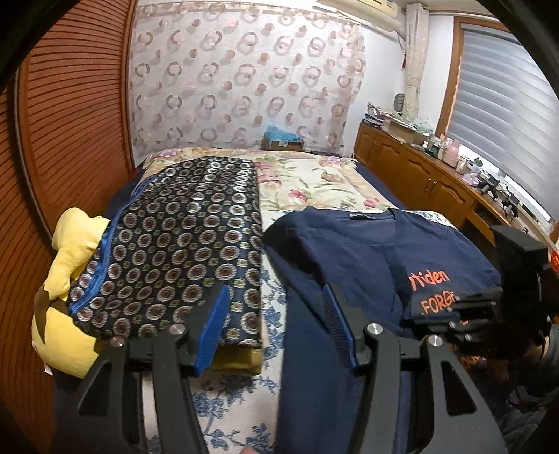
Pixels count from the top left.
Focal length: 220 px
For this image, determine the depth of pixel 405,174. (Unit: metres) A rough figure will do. 1.5 m
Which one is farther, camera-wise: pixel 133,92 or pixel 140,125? pixel 140,125
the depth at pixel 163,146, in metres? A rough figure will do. 1.7 m
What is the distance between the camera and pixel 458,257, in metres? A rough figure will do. 0.3 m
